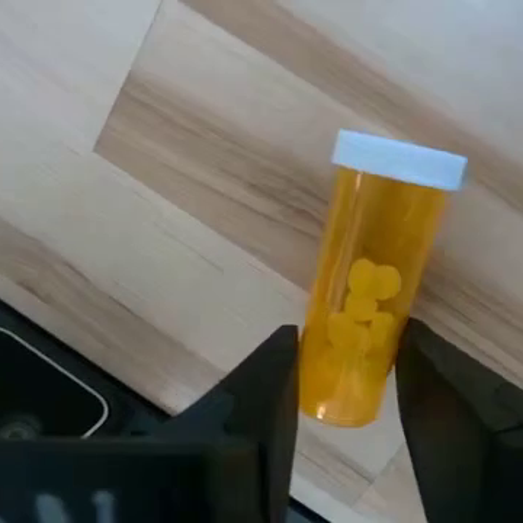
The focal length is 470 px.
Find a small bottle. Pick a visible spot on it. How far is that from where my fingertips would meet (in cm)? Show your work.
Where the fingertips would meet: at (344, 343), depth ~ 10.9 cm
Small bottle: at (398, 175), depth ~ 8.6 cm
Forward = object depth - fingertip depth = 8.6 - 10.9 = -2.3 cm
Right of the fingertips ~ 0.8 cm
Down from the fingertips ~ -3.5 cm
Distance = sqrt(forward**2 + right**2 + down**2) = sqrt((-2.3)**2 + 0.8**2 + (-3.5)**2) = 4.3 cm
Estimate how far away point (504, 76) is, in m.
0.098
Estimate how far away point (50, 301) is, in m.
0.128
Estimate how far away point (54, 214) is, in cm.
12.3
